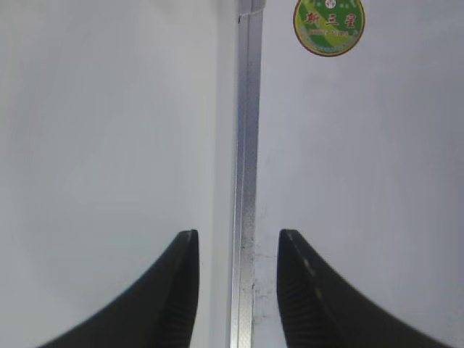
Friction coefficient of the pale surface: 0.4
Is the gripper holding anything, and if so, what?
Nothing between its fingers
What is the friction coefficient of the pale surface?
The friction coefficient of the pale surface is 0.4.
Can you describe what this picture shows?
Two dark gripper fingers point toward a pale, smooth surface divided by a grey vertical strip, with a round green sticker near the top right.
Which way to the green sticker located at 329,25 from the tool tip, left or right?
Right.
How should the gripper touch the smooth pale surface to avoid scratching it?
Gently, with light pressure
